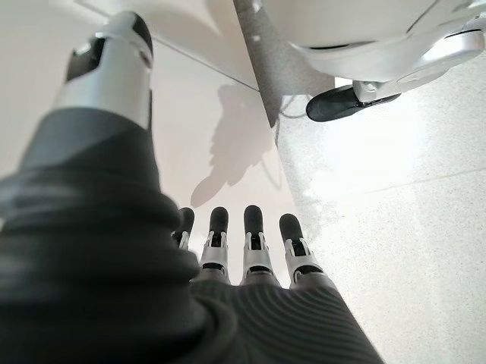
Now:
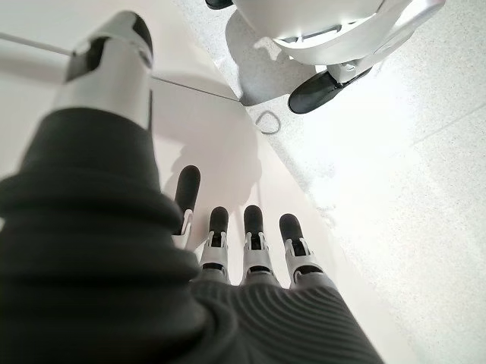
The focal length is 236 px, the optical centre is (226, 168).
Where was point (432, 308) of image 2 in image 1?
[377, 337]
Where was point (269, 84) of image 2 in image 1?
[294, 82]
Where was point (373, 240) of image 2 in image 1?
[344, 260]
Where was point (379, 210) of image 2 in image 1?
[358, 235]
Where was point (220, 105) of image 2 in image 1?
[237, 90]
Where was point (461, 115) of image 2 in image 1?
[469, 169]
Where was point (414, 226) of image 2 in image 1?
[387, 259]
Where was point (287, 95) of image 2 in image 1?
[308, 97]
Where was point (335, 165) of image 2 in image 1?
[331, 181]
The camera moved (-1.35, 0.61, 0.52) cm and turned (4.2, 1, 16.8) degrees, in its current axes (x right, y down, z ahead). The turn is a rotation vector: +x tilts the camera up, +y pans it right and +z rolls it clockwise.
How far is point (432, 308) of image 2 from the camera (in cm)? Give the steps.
Match in image 1: (377, 337)
Lens distortion: too large to triangulate
Depth by eye ≈ 57.8 cm
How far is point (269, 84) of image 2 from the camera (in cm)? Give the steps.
Match in image 1: (294, 82)
Lens distortion: small
Corrected for the turn = (294, 82) rotated by (-4.2, -1, -16.8) degrees = (264, 86)
Disparity in x = 264 - 269 = -5 px, too small to triangulate
Depth by eye ≈ 63.4 cm
